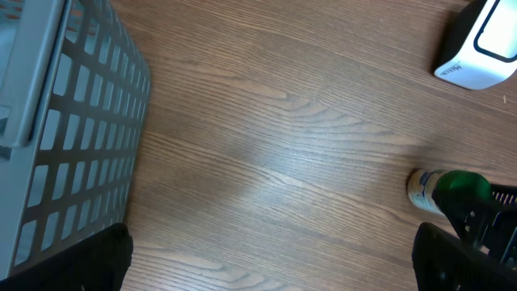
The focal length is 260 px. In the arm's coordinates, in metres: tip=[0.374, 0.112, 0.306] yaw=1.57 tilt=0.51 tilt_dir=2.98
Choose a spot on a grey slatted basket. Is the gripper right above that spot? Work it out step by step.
Grey slatted basket: at (76, 77)
Where the gripper would land: (240, 177)
Error right in the image ~ -0.115 m
Error up in the image ~ 0.081 m
Image right, in the arm's axes = (cos(yaw), sin(yaw)) = (cos(1.57), sin(1.57)) = (0.001, 1.000)
Image up, in the arm's axes = (-sin(yaw), cos(yaw)) = (-1.000, 0.001)
Move = error right * image right + error up * image up = -0.115 * (0.001, 1.000) + 0.081 * (-1.000, 0.001) = (-0.081, -0.115) m
Goal = tip + move = (0.374, 0.112) + (-0.081, -0.115) = (0.293, -0.003) m
Distance to move = sqrt((-0.081)**2 + (-0.115)**2) = 0.141 m
Lined up (within 0.02 m)? 0.141 >= 0.02, so no
